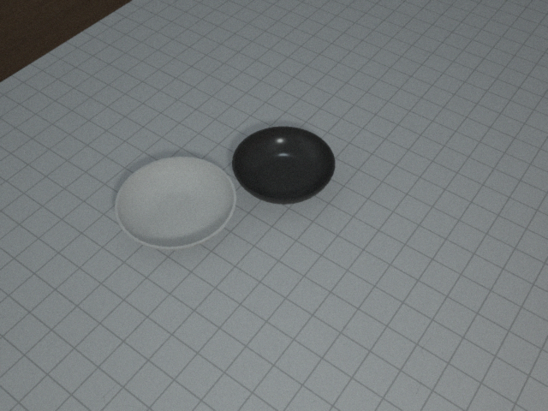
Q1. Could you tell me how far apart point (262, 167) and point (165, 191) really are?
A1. 12.6cm.

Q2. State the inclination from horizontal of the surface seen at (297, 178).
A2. 0 deg.

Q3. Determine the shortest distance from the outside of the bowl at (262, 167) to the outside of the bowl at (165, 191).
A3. 0.6cm.

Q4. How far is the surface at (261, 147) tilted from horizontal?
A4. 46 deg.

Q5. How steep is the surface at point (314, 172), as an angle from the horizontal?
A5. 30 deg.

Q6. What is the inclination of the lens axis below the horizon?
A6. 50 deg.

